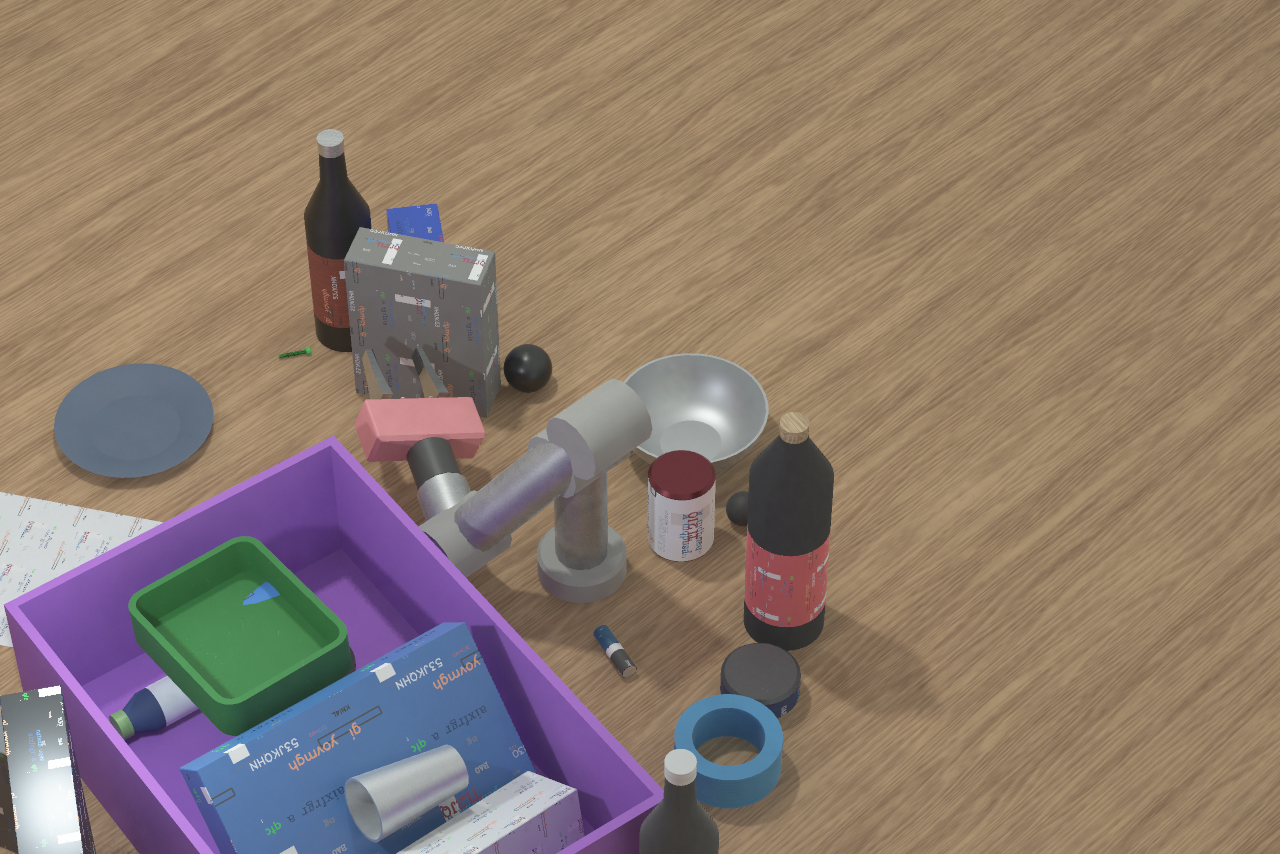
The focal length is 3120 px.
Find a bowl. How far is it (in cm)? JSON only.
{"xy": [700, 407], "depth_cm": 360.3}
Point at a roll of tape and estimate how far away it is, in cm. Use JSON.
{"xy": [741, 725], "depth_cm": 326.6}
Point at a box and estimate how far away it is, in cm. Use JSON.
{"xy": [424, 314], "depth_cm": 350.6}
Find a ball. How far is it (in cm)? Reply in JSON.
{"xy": [738, 508], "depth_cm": 346.1}
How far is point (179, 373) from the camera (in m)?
3.63
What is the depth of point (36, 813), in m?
2.84
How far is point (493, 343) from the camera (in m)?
3.56
